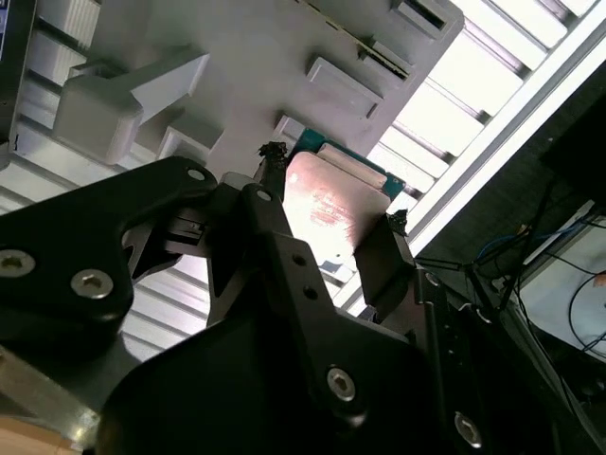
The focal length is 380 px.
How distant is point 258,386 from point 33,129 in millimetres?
346

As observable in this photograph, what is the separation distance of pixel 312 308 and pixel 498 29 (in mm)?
275

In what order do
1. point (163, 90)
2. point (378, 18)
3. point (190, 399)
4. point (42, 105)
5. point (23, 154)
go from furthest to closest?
1. point (23, 154)
2. point (42, 105)
3. point (378, 18)
4. point (163, 90)
5. point (190, 399)

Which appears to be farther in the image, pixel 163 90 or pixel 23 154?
pixel 23 154

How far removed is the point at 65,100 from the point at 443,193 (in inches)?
11.07

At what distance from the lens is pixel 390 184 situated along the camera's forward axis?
142 mm

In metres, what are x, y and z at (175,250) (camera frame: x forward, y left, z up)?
(0.105, 0.035, -0.007)

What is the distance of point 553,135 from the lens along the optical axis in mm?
1130

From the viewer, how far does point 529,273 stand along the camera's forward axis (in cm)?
124.4

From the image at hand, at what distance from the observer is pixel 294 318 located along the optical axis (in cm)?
7.1

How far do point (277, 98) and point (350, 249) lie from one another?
169mm

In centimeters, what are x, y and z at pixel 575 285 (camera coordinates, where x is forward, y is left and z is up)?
(125.3, -92.4, -20.2)

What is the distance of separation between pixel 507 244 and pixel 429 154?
42.34 inches

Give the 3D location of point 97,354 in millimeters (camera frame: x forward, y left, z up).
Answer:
(63, 34, -22)

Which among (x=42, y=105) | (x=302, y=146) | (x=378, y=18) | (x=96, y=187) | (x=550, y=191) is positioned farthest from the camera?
(x=550, y=191)

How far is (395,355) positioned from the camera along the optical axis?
0.269ft

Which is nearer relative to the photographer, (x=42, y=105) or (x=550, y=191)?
(x=42, y=105)

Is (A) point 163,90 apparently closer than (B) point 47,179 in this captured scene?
Yes

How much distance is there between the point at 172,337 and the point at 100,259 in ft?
1.318

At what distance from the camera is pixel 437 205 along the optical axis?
0.332 m

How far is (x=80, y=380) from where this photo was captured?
5.8 cm

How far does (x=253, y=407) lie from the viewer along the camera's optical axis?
2.38 inches

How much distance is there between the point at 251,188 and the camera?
112 mm
